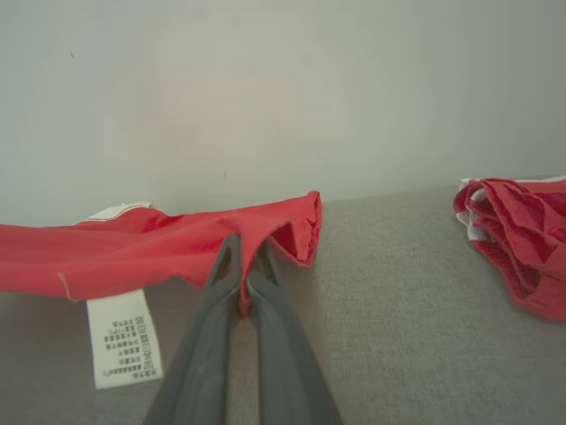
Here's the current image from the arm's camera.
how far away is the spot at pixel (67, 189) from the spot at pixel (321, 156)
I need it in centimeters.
Approximately 51.6 cm
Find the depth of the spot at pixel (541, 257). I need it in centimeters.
Approximately 18.1 cm
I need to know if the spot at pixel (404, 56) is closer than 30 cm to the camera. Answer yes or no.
No
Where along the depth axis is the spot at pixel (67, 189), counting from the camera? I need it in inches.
Approximately 22.2 in
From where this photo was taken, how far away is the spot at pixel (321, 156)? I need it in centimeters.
Approximately 49.6 cm
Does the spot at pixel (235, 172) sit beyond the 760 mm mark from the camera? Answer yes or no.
No
